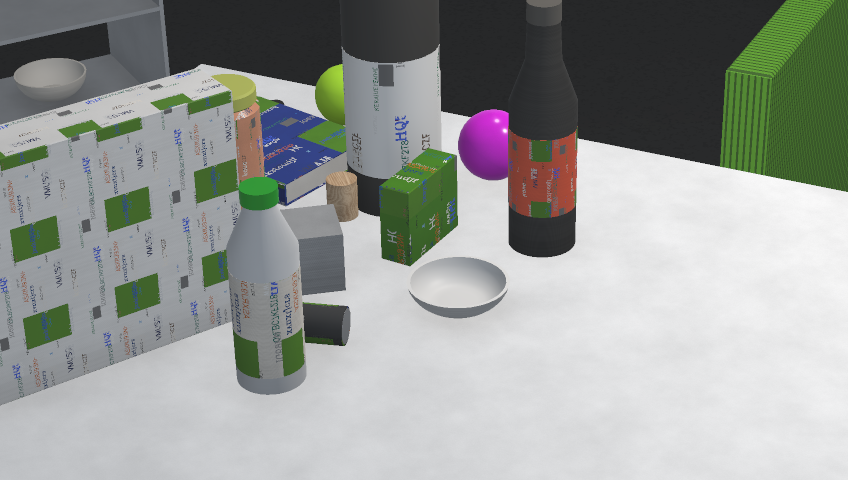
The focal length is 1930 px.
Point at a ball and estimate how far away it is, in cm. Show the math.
Pixel: (485, 145)
Edges: (483, 111), (483, 178)
Size in pixels = 178 − 111 = 67 px
Actual size ≈ 6.2 cm
Depth = focal length × actual size / size in pixels = 1930 × 6.2 / 67 = 178.6 cm
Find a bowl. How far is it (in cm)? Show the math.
Pixel: (458, 285)
Edges: (407, 286), (508, 286)
Size in pixels = 508 − 407 = 101 px
Actual size ≈ 8.5 cm
Depth = focal length × actual size / size in pixels = 1930 × 8.5 / 101 = 162.4 cm
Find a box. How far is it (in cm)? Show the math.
Pixel: (418, 206)
Edges: (417, 157), (419, 257)
Size in pixels = √((419 − 417)² + (257 − 157)²) = 100 px
Actual size ≈ 8.8 cm
Depth = focal length × actual size / size in pixels = 1930 × 8.8 / 100 = 169.8 cm
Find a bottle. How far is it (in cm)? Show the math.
Pixel: (265, 293)
Edges: (257, 177), (273, 394)
Size in pixels = √((273 − 257)² + (394 − 177)²) = 218 px
Actual size ≈ 17.8 cm
Depth = focal length × actual size / size in pixels = 1930 × 17.8 / 218 = 157.6 cm
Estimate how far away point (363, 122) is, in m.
1.728
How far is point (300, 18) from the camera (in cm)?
416.6
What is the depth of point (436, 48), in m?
1.715
